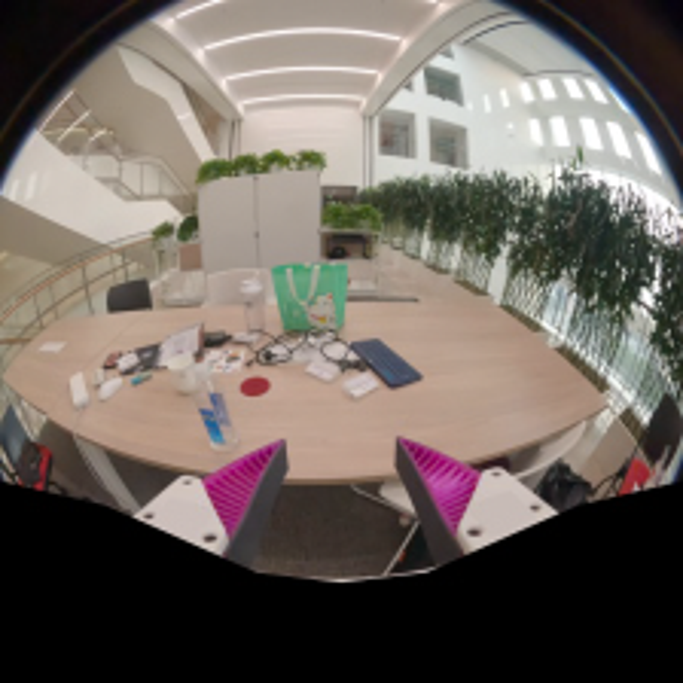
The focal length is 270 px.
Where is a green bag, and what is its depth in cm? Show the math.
Position in the image: (309, 294)
Endpoints: (309, 266), (309, 327)
Apparent span = 327 - 266 = 61 px
Physical span ≈ 23.5 cm
Depth = focal length * physical span / apparent span = 270 * 23.5 / 61 = 104.0 cm
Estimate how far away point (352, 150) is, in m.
6.518
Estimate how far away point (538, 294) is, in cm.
205.1
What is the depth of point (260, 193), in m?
2.760
